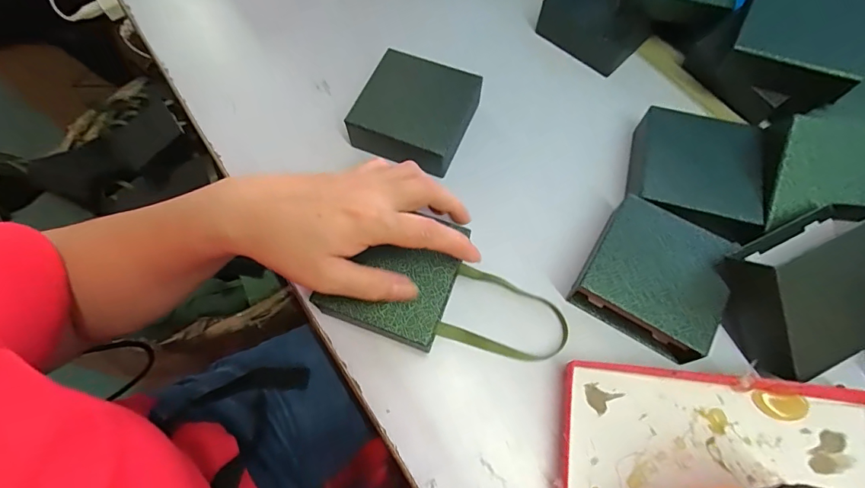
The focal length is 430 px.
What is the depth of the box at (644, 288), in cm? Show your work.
Edge pixels: (593, 247), (723, 311)
Physical size ≈ 10.9 cm
Size in pixels = √((723 - 593)² + (311 - 247)²) = 145 px
Distance from the camera = focal length × physical size / size in pixels = 430 × 10.9 / 145 = 32.3 cm
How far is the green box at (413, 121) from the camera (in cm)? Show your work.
Edge pixels: (360, 92), (467, 129)
Physical size ≈ 10.0 cm
Size in pixels = √((467 - 360)² + (129 - 92)²) = 113 px
Distance from the camera = focal length × physical size / size in pixels = 430 × 10.0 / 113 = 38.1 cm
